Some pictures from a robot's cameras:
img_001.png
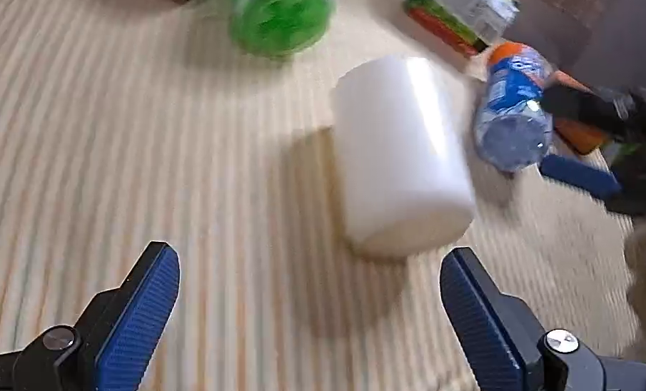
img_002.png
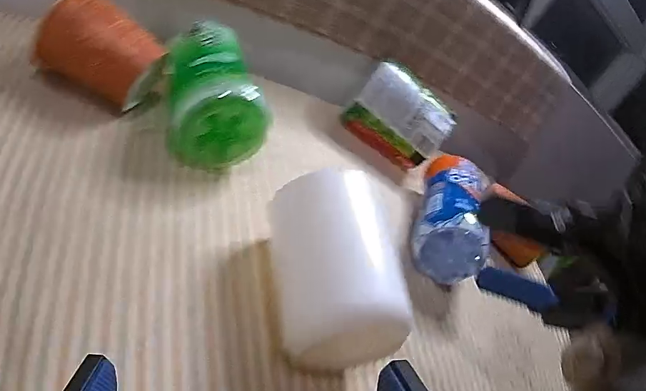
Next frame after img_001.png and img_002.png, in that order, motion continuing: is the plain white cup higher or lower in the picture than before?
lower
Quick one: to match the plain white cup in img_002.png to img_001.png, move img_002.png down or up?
up
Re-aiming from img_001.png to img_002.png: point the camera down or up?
up
